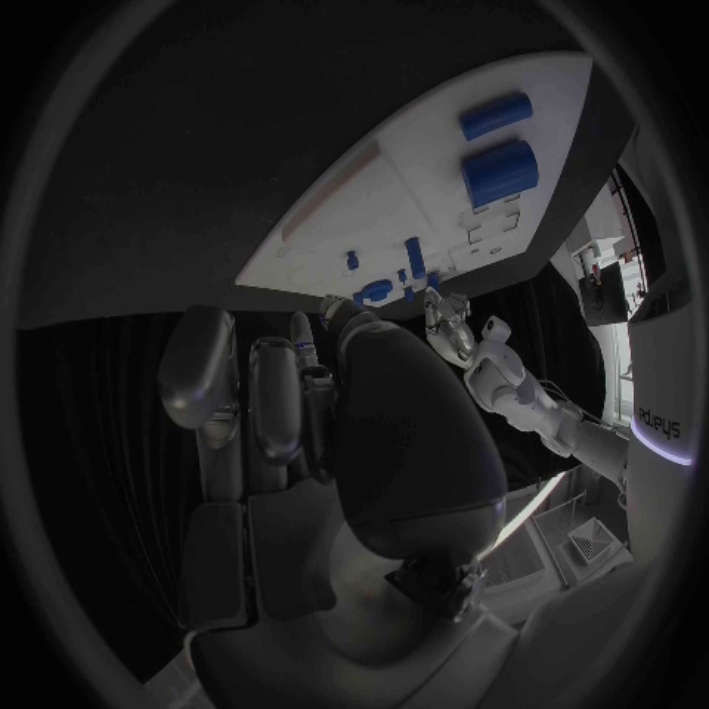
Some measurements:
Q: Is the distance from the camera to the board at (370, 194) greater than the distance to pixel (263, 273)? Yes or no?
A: No
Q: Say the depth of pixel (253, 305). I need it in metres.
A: About 0.326 metres
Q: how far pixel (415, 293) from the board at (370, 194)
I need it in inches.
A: About 15.7 inches
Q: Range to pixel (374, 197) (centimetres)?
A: About 14.0 centimetres
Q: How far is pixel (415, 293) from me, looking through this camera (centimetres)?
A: About 50.0 centimetres
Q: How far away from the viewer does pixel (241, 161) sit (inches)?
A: About 4.0 inches
